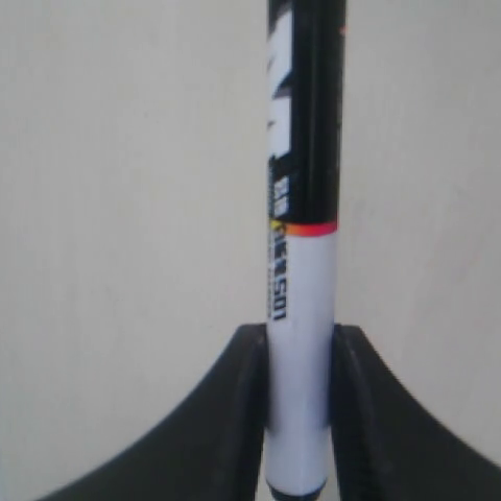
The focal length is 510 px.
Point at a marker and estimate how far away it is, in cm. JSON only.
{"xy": [306, 28], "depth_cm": 8.7}
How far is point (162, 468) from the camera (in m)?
0.06
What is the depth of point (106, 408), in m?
0.27
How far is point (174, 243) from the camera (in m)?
0.20
